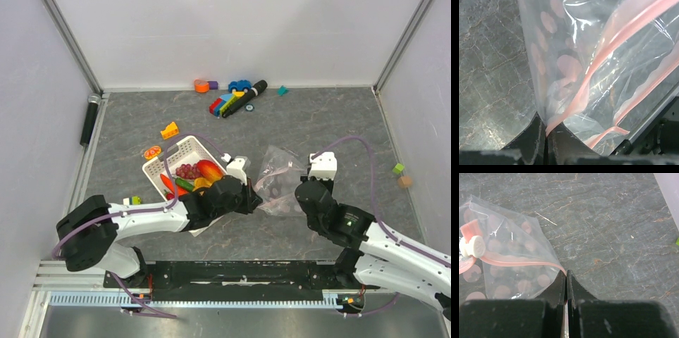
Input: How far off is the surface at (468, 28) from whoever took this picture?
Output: Around 0.216 meters
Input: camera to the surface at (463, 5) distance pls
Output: Around 0.215 meters
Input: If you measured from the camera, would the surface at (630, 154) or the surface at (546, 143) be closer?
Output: The surface at (546, 143)
